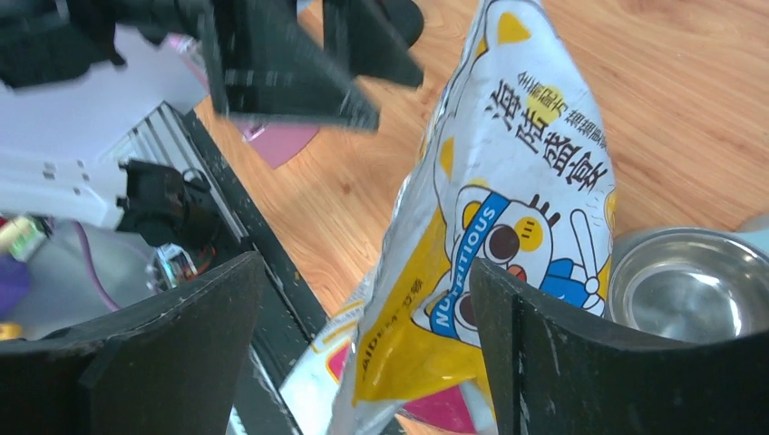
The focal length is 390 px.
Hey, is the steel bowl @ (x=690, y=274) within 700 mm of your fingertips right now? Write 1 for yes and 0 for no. 1
